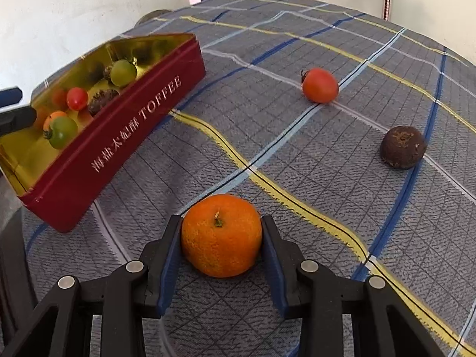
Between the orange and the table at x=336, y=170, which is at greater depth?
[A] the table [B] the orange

[A] the table

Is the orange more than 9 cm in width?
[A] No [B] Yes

[A] No

